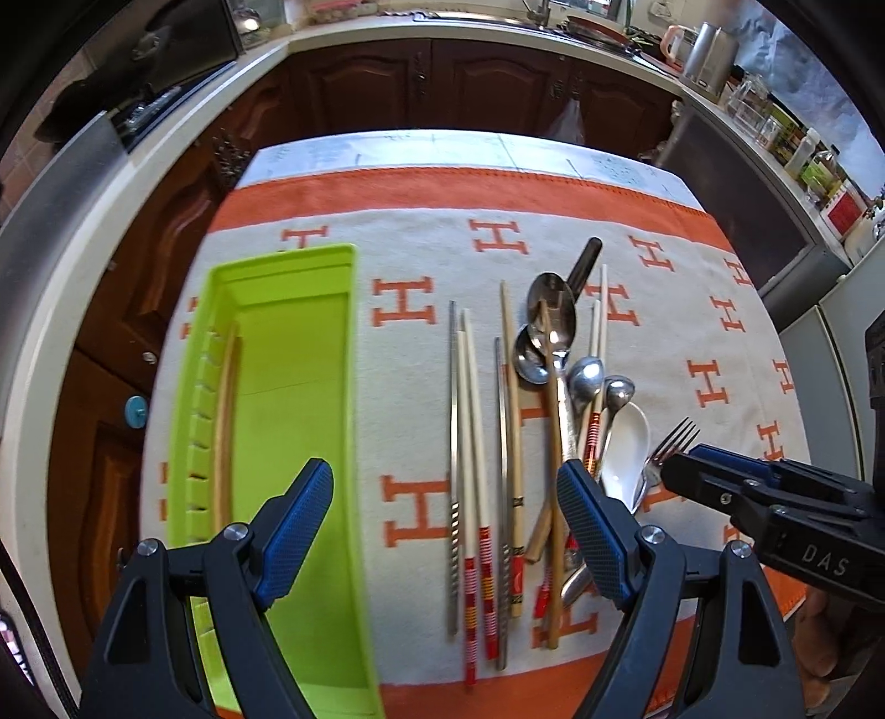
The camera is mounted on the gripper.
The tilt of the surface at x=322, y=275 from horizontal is 77°.
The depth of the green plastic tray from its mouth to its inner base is 1.7in.
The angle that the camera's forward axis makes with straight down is 26°.
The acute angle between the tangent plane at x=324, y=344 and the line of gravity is 88°.
